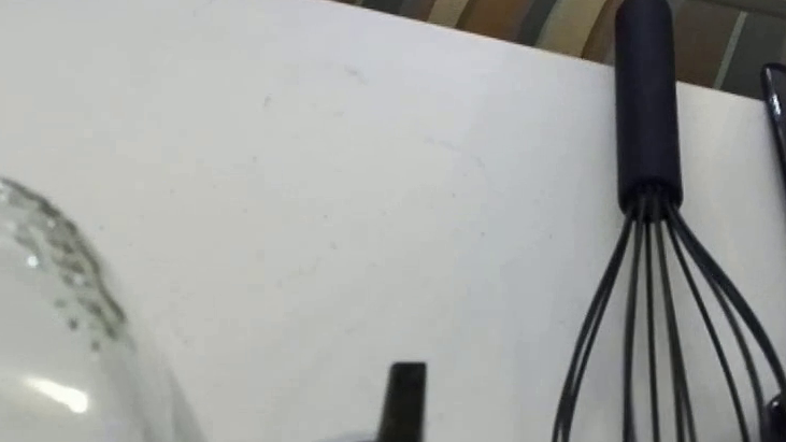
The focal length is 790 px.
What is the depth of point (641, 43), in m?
0.325
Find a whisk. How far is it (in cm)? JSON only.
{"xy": [659, 246], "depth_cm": 27.7}
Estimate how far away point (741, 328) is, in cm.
26.1
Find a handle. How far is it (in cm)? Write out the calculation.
Position in the image: (645, 63)
Endpoints: (615, 103), (675, 101)
Span in the image = √((675 - 615)² + (103 - 101)²) = 60 px
Physical span ≈ 2.3 cm
Distance from the camera = focal length × physical span / span in the image = 790 × 2.3 / 60 = 30.3 cm
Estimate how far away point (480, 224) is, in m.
0.294
